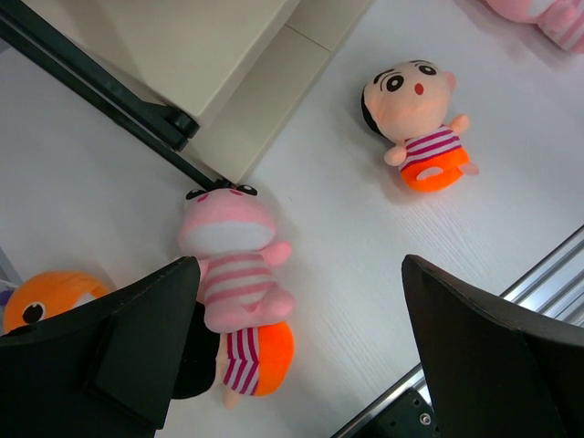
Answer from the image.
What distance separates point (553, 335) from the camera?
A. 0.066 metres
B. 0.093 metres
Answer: A
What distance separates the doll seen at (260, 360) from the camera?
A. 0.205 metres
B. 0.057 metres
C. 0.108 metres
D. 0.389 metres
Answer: D
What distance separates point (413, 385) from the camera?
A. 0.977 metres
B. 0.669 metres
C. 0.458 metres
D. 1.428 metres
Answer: C
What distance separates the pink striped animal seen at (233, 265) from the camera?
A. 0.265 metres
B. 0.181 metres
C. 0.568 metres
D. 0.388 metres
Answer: D
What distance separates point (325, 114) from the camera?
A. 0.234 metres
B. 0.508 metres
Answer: B
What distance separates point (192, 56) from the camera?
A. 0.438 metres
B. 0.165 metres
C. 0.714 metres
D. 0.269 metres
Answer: D
